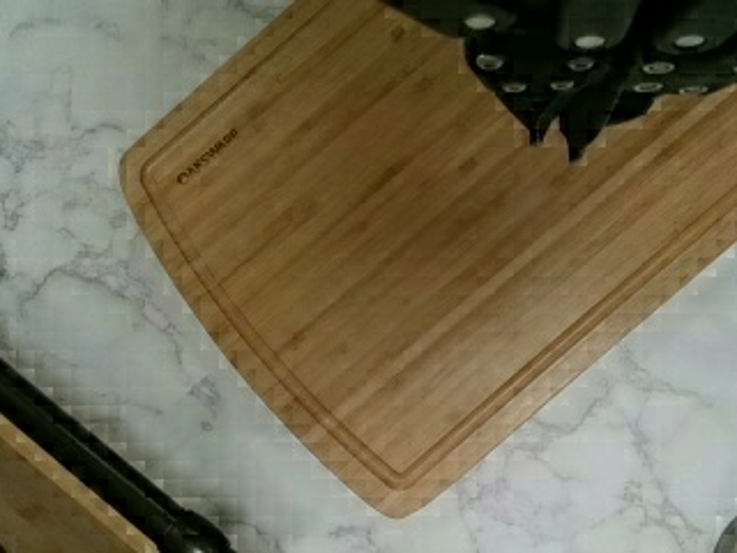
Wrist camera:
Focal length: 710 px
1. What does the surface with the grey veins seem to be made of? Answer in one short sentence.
It seems to be made of white marble or something that looks like it.
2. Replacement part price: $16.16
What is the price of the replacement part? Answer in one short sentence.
The replacement part costs $16.16.
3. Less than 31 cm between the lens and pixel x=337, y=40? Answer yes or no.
no
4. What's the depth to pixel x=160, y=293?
49.0 cm
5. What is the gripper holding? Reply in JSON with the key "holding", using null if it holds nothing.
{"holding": null}
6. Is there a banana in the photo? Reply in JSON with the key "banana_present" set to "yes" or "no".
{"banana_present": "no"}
